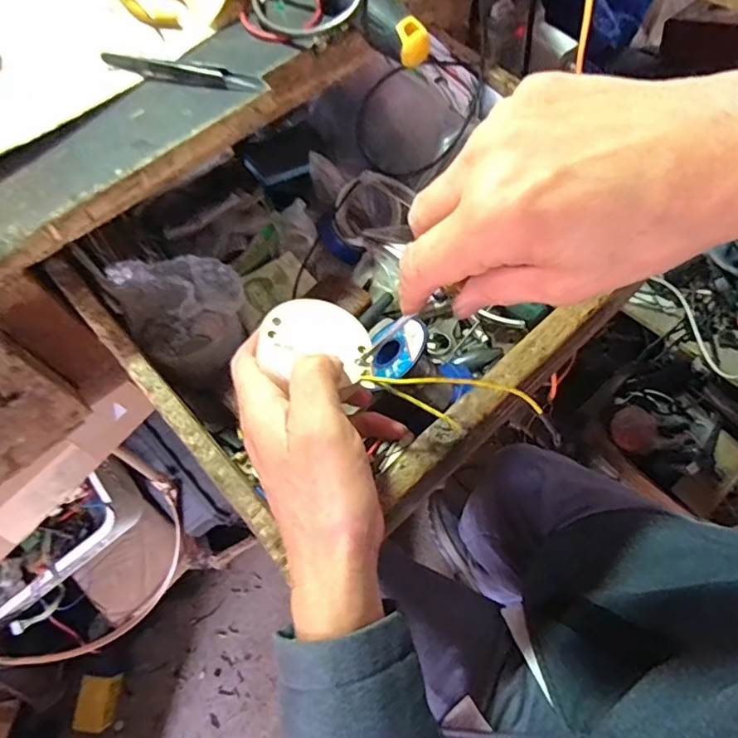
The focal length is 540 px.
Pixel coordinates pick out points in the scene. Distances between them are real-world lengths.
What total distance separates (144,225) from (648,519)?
0.52m

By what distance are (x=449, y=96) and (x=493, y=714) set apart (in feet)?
1.70

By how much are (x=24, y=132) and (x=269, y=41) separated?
164 mm

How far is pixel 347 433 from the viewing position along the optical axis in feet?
0.83

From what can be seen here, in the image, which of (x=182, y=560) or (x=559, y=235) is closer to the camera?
(x=559, y=235)

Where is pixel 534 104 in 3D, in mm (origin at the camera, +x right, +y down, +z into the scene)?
(63, -100, 204)

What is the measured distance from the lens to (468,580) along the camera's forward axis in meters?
0.88

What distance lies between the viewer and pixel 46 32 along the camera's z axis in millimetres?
368

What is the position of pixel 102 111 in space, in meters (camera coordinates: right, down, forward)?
(-0.167, -0.161, 0.337)

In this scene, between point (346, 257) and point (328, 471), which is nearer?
point (328, 471)

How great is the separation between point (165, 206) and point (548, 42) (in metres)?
0.40

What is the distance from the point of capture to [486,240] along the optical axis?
19.7 centimetres

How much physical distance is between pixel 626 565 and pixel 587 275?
36.9 centimetres

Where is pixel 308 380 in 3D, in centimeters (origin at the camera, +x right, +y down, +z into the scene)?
(-2.9, 0.5, 25.6)

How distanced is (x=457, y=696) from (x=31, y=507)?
0.56 meters

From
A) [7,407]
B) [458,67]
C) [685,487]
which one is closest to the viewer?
[7,407]

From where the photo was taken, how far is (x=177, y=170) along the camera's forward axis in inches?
13.08

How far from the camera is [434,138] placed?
0.47 meters

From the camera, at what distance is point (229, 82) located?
0.34 metres

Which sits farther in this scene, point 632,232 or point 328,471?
point 328,471

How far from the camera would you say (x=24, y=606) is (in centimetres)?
77.9

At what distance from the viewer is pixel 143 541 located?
840 mm

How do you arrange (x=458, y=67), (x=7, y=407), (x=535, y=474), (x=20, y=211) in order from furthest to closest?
(x=535, y=474), (x=458, y=67), (x=7, y=407), (x=20, y=211)
